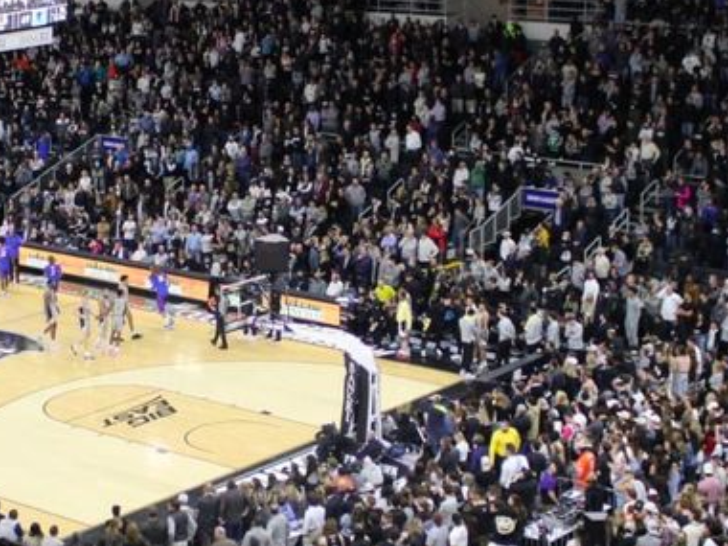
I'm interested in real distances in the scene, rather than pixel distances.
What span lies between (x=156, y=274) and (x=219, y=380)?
14.2 feet

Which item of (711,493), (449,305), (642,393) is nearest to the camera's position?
(711,493)

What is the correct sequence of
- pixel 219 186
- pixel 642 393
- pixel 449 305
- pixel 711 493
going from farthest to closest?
pixel 219 186
pixel 449 305
pixel 642 393
pixel 711 493

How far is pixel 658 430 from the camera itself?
2216cm

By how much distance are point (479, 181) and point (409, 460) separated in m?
11.3

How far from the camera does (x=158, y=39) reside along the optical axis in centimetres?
4204

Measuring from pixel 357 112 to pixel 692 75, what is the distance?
638 centimetres

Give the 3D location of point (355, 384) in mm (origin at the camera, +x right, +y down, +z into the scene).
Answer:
(-117, 1414, 24797)

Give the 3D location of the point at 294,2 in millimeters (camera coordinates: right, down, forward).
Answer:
(-1472, -5665, 40730)

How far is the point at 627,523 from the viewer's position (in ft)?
63.9

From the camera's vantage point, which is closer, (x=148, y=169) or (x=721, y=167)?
(x=721, y=167)

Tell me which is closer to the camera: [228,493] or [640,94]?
[228,493]

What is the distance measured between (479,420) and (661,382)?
122 inches

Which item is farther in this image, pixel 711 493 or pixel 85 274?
pixel 85 274

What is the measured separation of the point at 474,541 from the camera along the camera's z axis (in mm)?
20526

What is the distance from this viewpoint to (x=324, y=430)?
2485 centimetres

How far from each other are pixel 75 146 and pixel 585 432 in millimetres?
19886

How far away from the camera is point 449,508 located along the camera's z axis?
789 inches

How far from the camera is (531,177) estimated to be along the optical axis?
33782 mm

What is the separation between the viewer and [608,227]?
31655 mm

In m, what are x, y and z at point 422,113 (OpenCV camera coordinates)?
(1.06, -2.93, 36.02)

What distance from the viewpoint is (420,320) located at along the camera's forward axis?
30576 millimetres

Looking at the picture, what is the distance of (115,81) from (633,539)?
23742mm
